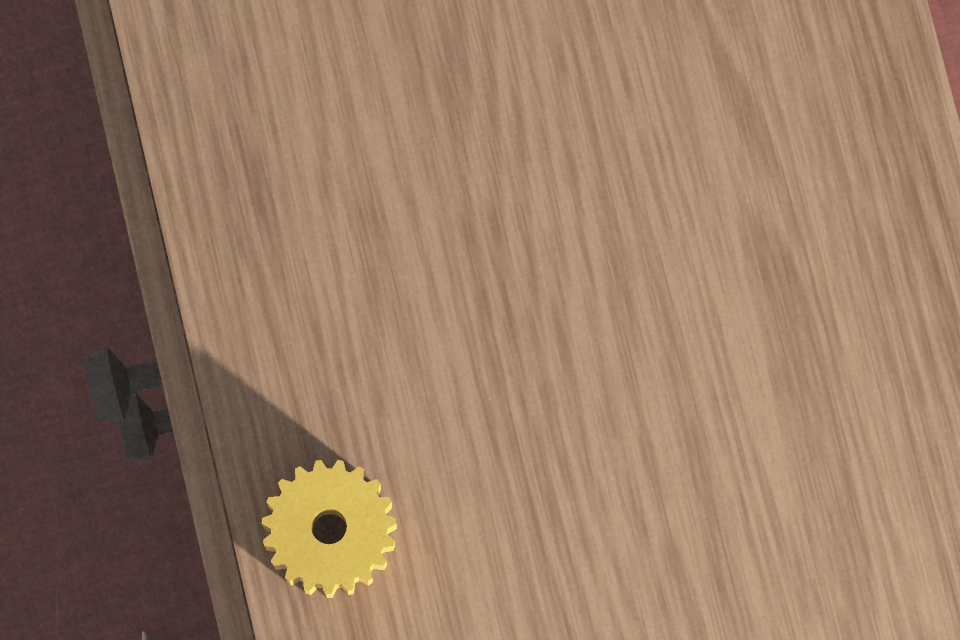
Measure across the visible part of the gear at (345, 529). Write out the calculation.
True size ≈ 4.4 cm
Edge pixels: (264, 529), (395, 529)
Apparent size = 395 - 264 = 131 px
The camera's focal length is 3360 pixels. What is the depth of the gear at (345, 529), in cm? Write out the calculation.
Depth = focal length * true size / apparent size = 3360 * 4.4 / 131 = 112.9 cm
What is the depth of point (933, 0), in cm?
147.9
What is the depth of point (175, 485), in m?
1.439
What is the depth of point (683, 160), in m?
1.180
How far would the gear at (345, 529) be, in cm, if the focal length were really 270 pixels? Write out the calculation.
Depth = focal length * true size / apparent size = 270 * 4.4 / 131 = 9.1 cm
